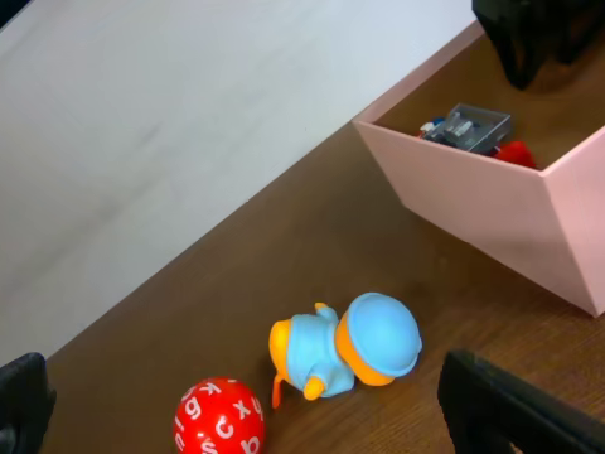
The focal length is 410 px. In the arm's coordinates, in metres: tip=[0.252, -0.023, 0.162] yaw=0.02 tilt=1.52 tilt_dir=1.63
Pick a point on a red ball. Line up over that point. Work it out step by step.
Red ball: at (218, 426)
Spot straight below the gripper: below the picture
Error right in the picture ≈ -0.113 m
Error up in the picture ≈ 0.097 m
Picture right, in the arm's axes = (cos(yaw), sin(yaw)) = (cos(0.02), sin(0.02)) = (1.000, 0.020)
Picture up, in the arm's axes = (-sin(yaw), cos(yaw)) = (-0.020, 1.000)
Move = error right * picture right + error up * picture up = -0.113 * (1.000, 0.020) + 0.097 * (-0.020, 1.000) = (-0.115, 0.095) m
New position = tip + move = (0.252, -0.023) + (-0.115, 0.095) = (0.137, 0.072) m
Length of the move = sqrt((-0.115)^2 + 0.095^2) = 0.149 m
Lined up before the move (within 0.02 m)? 0.149 >= 0.02, so no
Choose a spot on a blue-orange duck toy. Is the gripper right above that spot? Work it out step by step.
Blue-orange duck toy: at (328, 351)
Spot straight below the gripper: below the picture
Error right in the picture ≈ -0.035 m
Error up in the picture ≈ 0.133 m
Picture right, in the arm's axes = (cos(yaw), sin(yaw)) = (cos(0.02), sin(0.02)) = (1.000, 0.020)
Picture up, in the arm's axes = (-sin(yaw), cos(yaw)) = (-0.020, 1.000)
Move = error right * picture right + error up * picture up = -0.035 * (1.000, 0.020) + 0.133 * (-0.020, 1.000) = (-0.038, 0.132) m
New position = tip + move = (0.252, -0.023) + (-0.038, 0.132) = (0.214, 0.109) m
Length of the move = sqrt((-0.038)^2 + 0.132^2) = 0.137 m
Lined up (within 0.02 m)? 0.137 >= 0.02, so no
